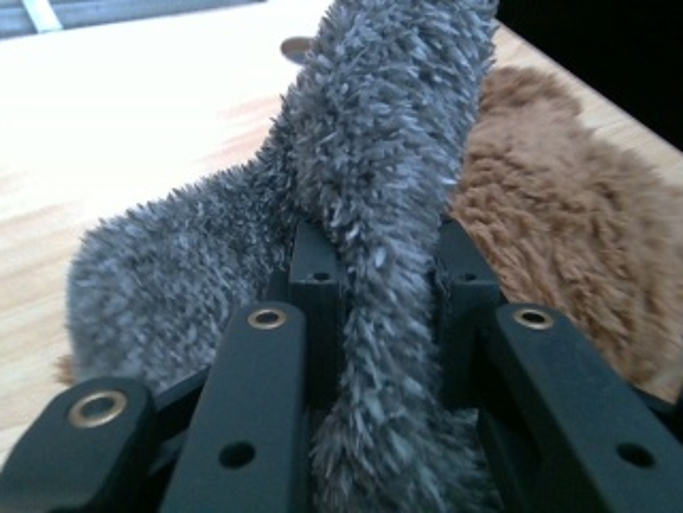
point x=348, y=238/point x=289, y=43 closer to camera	point x=348, y=238
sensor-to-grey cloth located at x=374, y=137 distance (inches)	3.8
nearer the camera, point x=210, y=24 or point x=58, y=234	point x=58, y=234
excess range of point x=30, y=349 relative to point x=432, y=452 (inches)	5.1
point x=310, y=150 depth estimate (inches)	4.0
